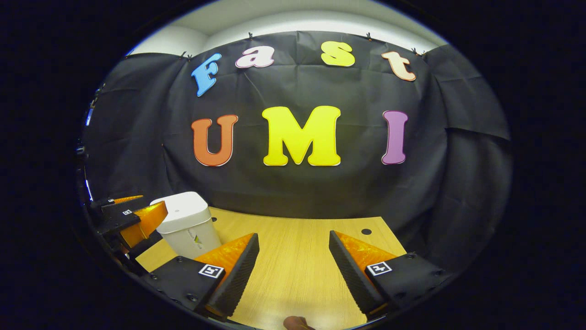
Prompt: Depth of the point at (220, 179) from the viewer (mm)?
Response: Approx. 739mm.

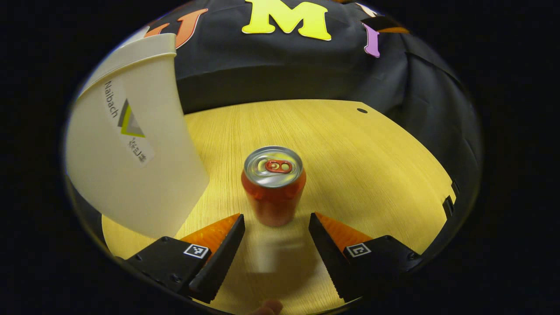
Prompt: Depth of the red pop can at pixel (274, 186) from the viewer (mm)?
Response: Approx. 100mm.

